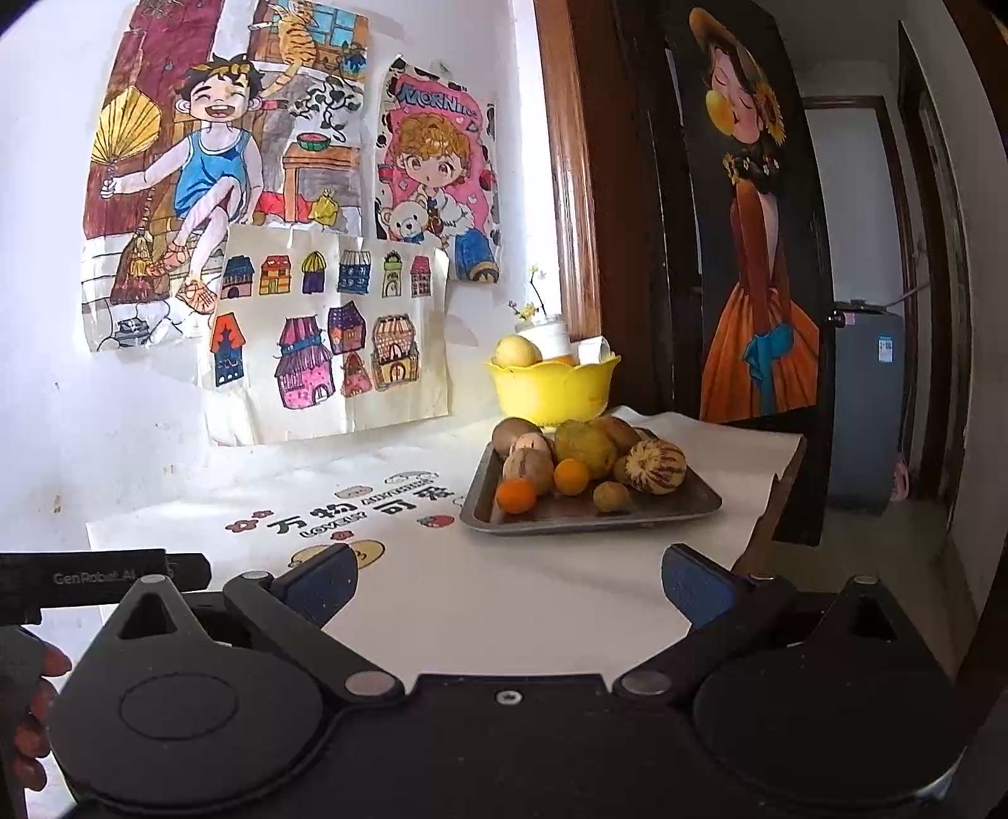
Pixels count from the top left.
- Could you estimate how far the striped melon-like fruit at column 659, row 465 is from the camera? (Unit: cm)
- Around 37.4 centimetres.
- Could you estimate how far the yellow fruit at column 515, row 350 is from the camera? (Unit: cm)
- Around 64.3 centimetres.
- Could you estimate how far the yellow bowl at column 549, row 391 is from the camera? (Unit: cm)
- Around 65.3 centimetres.
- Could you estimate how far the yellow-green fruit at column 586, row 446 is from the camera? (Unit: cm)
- Around 44.1 centimetres.
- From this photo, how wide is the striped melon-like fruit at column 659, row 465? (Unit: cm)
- Around 5.2 centimetres.
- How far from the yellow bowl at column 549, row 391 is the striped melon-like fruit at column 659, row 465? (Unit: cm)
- Around 30.0 centimetres.
